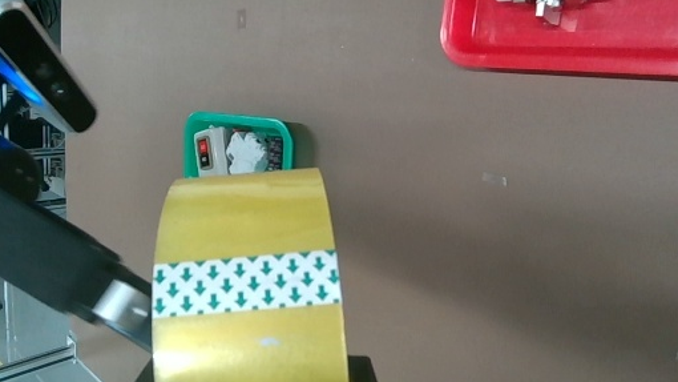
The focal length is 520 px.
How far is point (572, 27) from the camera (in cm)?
49.3
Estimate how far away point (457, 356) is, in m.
0.621
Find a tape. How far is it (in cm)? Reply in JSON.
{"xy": [250, 350], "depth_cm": 13.4}
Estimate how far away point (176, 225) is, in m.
0.151
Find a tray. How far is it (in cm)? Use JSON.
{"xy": [658, 25], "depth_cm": 44.6}
